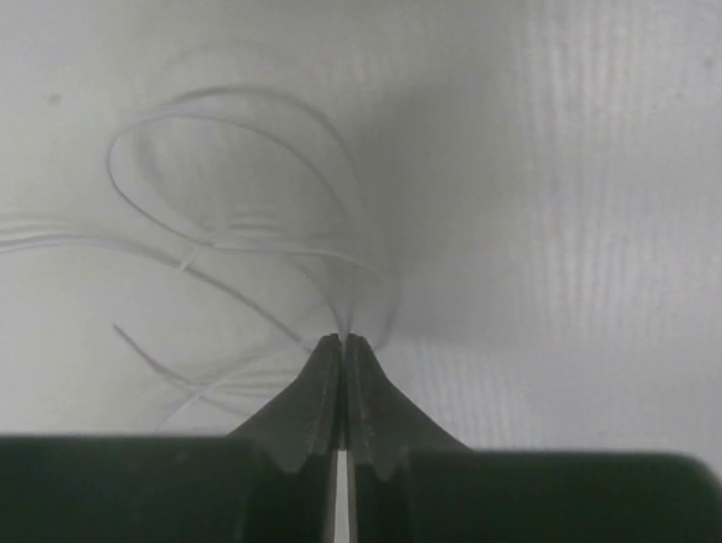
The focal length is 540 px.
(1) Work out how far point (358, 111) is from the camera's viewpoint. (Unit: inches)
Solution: 5.4 inches.
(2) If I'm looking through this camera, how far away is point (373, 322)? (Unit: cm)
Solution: Around 15.9 centimeters.
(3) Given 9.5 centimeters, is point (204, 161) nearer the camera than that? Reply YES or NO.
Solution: NO
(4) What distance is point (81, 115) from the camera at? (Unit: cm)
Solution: The camera is 14.9 centimeters from point (81, 115).
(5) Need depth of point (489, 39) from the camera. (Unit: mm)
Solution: That's 126 millimeters.
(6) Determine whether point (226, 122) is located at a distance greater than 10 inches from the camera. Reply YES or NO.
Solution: NO
